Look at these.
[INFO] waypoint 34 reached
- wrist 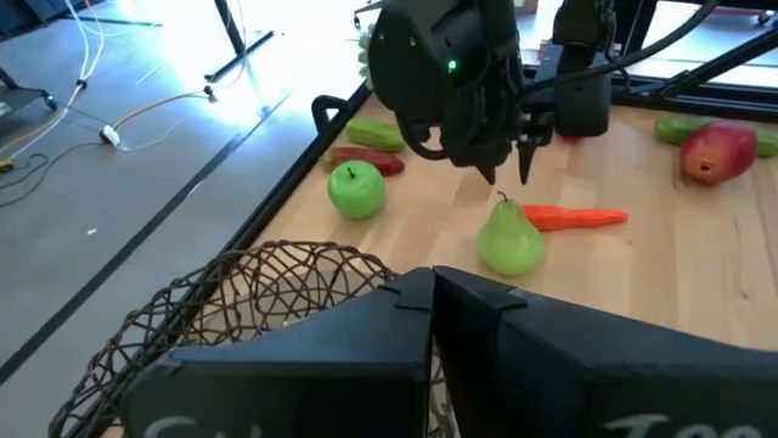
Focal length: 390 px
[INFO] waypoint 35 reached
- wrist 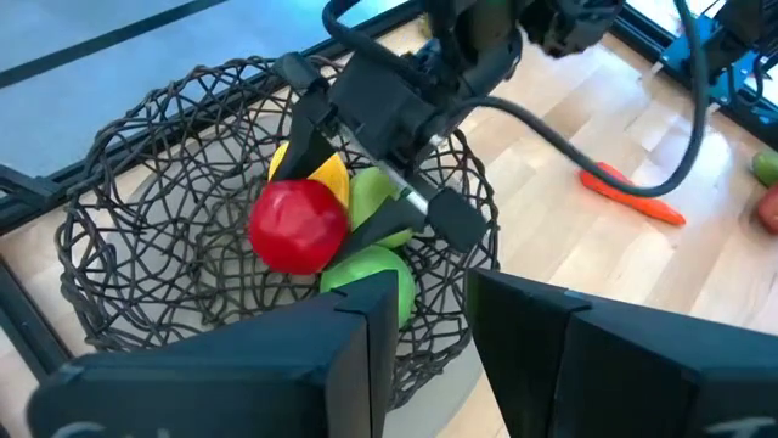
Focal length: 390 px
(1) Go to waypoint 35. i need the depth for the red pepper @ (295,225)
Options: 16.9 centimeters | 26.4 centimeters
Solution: 26.4 centimeters
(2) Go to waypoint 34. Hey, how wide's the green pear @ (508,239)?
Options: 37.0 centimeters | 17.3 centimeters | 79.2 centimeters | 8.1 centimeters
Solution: 8.1 centimeters
